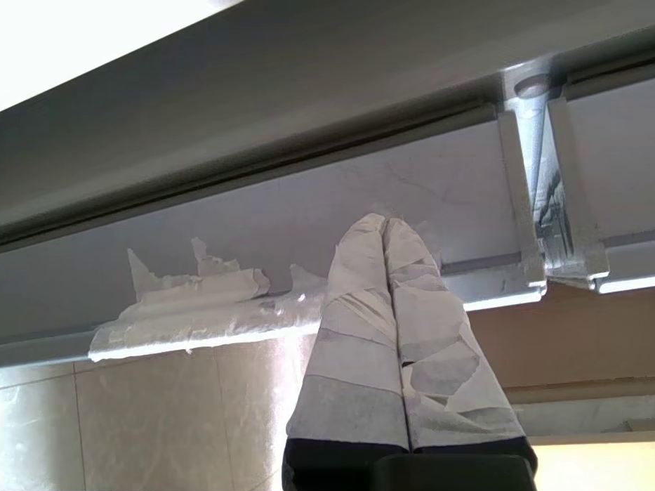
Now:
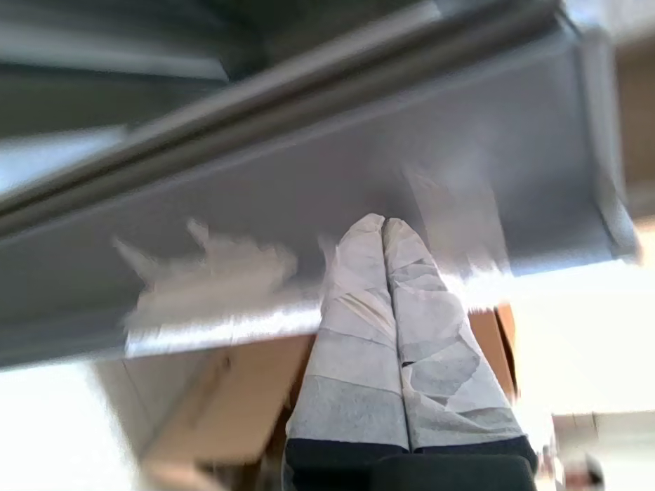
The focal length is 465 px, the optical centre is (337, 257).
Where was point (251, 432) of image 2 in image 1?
out of view
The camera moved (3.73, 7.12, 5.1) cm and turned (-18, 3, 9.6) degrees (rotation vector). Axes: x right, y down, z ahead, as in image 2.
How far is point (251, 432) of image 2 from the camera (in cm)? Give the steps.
Match in image 1: out of view, so can't triangulate
Estimated depth ≈ 122.4 cm
